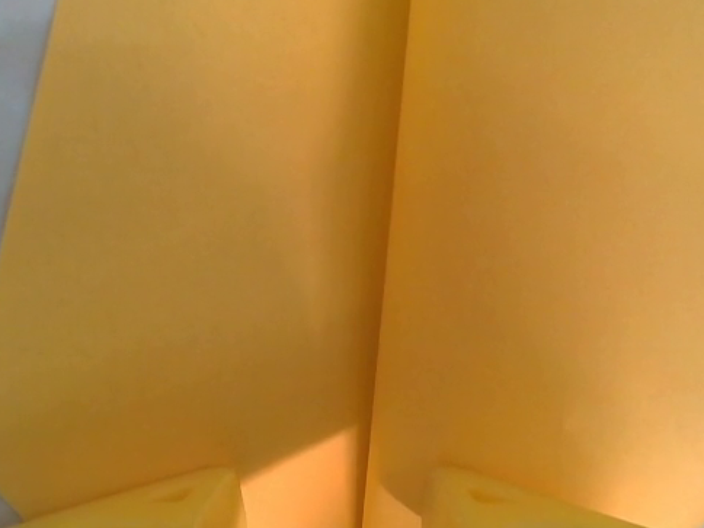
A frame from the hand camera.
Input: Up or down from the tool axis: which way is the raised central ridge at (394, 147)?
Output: up
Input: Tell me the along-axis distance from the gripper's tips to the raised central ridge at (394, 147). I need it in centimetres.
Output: 3
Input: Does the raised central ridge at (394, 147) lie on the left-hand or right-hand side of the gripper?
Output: right
